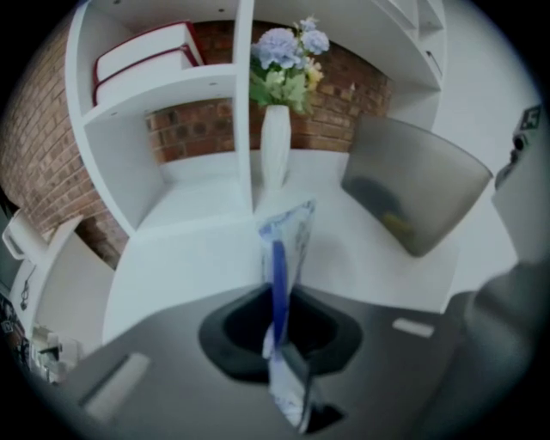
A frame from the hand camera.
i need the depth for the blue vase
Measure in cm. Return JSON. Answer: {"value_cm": null}
Locate the white vase with one point. Return JSON. Answer: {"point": [275, 155]}
